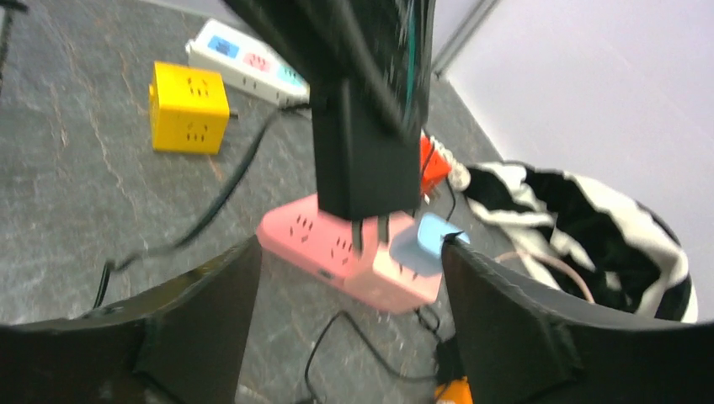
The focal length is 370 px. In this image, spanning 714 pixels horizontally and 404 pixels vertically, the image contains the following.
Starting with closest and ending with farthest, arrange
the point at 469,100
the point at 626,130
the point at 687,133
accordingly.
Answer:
the point at 687,133 < the point at 626,130 < the point at 469,100

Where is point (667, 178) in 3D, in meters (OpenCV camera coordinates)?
(0.448, -0.036, 0.517)

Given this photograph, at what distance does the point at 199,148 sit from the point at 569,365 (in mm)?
357

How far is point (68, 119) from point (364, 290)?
0.298m

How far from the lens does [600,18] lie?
581mm

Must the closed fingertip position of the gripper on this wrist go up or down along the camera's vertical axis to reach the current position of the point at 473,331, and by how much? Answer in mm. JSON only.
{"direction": "down", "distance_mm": 23}

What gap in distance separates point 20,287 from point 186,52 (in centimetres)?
31.4

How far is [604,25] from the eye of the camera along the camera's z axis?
57.7cm

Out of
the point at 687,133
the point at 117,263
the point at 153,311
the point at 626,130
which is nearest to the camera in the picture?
the point at 153,311

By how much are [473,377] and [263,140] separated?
0.359 m

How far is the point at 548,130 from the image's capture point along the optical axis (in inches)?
25.62

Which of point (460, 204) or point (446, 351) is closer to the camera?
point (446, 351)

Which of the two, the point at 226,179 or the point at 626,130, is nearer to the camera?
the point at 226,179

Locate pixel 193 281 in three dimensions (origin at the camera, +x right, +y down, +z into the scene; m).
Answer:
(-0.042, 0.021, 0.095)

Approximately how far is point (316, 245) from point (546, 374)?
264 millimetres

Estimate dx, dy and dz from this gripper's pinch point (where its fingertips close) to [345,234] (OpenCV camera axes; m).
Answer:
(-0.007, 0.013, 0.194)

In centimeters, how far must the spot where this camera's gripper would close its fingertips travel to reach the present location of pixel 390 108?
5.9

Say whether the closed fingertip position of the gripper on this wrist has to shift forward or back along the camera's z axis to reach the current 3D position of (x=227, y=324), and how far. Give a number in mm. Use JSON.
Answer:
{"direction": "back", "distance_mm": 39}

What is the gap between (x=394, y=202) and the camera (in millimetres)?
130

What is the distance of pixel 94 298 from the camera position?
0.810 ft

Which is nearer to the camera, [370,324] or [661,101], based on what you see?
[370,324]

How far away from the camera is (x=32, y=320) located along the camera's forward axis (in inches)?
8.85

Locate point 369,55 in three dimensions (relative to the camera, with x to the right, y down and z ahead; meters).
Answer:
(0.004, -0.044, 0.109)

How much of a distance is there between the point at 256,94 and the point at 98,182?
0.212 metres

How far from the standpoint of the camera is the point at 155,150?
339mm

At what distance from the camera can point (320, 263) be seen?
0.318m

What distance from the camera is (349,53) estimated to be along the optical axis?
0.106m
